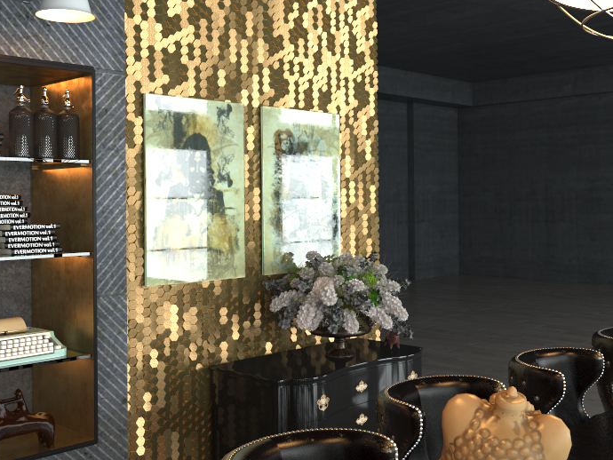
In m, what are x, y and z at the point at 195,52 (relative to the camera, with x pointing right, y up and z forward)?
(-0.65, 1.05, 4.64)

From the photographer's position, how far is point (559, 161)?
1615 cm

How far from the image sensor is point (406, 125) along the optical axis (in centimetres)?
1687

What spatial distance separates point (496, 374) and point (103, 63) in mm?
5216

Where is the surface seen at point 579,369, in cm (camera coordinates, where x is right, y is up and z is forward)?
(108, -55, 311)

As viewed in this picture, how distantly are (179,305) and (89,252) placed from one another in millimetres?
866

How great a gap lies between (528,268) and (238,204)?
1302 cm

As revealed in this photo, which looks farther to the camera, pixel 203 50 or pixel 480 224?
pixel 480 224

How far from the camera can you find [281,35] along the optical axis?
5.11m

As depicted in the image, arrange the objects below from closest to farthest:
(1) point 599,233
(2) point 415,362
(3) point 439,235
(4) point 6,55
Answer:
(4) point 6,55, (2) point 415,362, (1) point 599,233, (3) point 439,235

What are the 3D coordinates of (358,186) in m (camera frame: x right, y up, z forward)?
(0.38, 0.31, 5.67)

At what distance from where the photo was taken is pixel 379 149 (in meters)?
16.3

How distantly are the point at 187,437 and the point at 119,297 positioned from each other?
1111mm

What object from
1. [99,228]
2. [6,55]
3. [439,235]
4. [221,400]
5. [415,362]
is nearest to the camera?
[6,55]

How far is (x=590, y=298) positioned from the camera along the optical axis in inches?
526

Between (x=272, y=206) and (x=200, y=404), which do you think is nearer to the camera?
(x=200, y=404)

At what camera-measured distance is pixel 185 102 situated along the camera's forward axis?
4.55 meters

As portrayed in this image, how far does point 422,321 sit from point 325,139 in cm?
626

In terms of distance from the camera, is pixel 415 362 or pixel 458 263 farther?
pixel 458 263

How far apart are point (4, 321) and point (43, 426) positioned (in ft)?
2.01

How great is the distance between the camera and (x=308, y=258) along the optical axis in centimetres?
503

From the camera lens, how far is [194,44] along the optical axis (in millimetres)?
4628

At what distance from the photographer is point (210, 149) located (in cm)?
469
